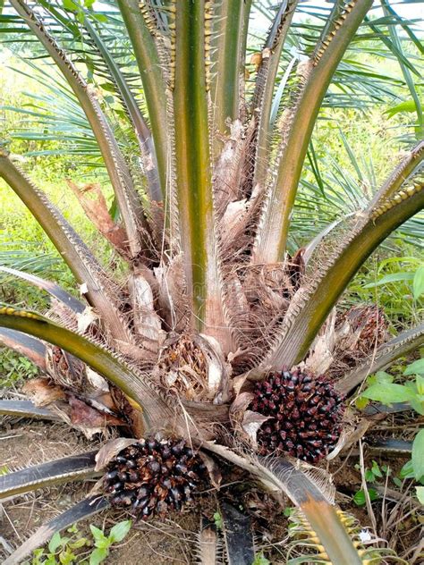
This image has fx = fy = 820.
The palm fruit bunch at (154, 476) is approximately 0.25 meters in width.
The camera is separated from the palm fruit bunch at (154, 476) by 1.99 meters.
